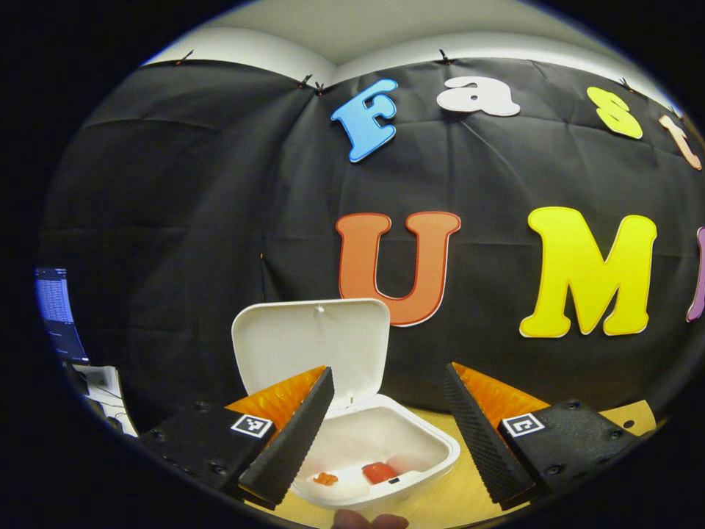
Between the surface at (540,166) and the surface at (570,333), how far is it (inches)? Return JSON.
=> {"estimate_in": 16.5}
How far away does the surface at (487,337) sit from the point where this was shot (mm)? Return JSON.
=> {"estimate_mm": 406}
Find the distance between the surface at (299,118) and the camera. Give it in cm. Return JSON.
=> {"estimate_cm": 72.8}
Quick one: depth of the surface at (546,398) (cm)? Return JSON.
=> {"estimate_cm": 31.5}
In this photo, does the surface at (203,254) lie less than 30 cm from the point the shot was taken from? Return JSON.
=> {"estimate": false}
